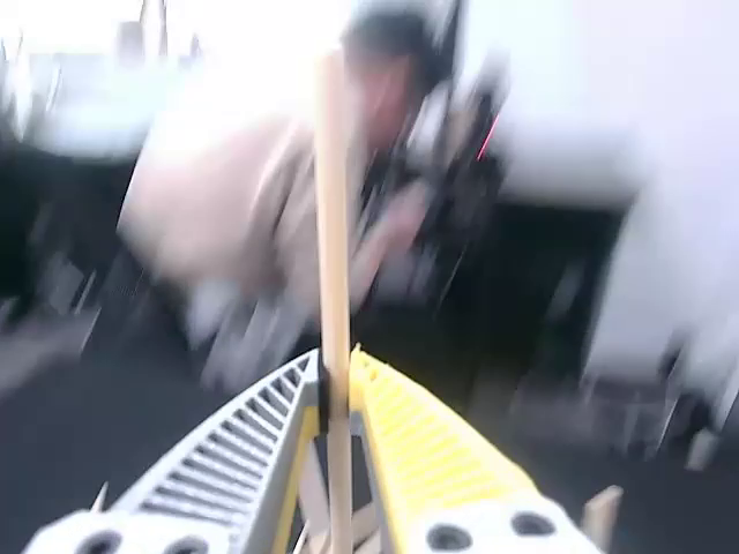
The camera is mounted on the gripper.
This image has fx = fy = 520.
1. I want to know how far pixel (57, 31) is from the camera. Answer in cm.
183 cm
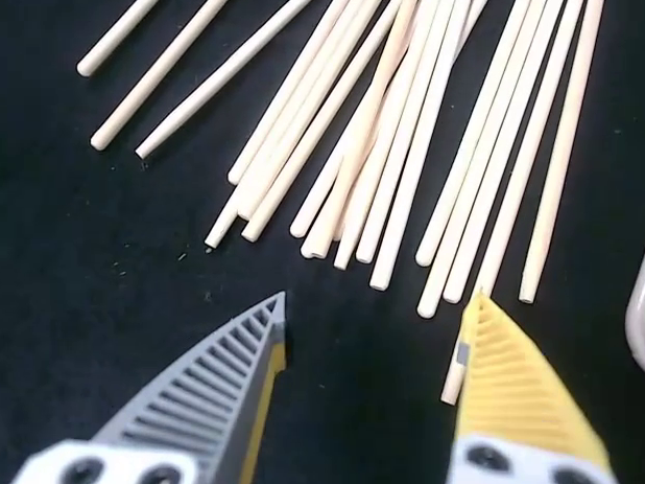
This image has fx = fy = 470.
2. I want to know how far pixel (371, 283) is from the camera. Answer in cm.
17 cm
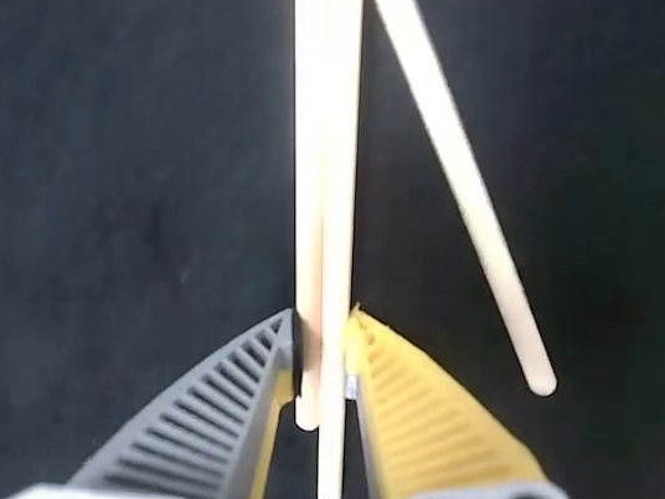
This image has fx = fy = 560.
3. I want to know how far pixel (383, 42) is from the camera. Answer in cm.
12 cm
